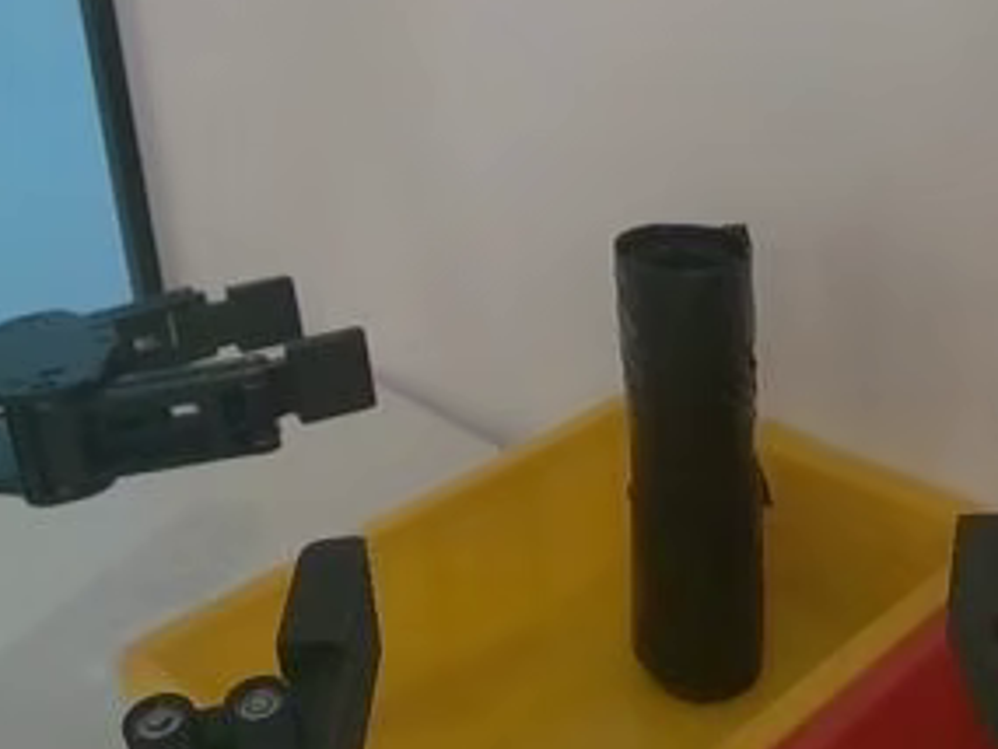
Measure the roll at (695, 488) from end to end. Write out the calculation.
Real size: about 16.2 cm
Edge pixels: (683, 227), (706, 702)
Apparent size = sqrt((706 - 683)^2 + (702 - 227)^2) = 476 px
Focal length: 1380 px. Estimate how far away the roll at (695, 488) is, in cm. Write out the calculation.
Depth = focal length * real size / apparent size = 1380 * 16.2 / 476 = 47.0 cm
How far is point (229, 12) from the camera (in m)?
0.76
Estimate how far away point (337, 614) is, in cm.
16.1
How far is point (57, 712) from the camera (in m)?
0.49
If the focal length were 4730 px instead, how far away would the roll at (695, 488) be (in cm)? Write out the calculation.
Depth = focal length * real size / apparent size = 4730 * 16.2 / 476 = 161.0 cm
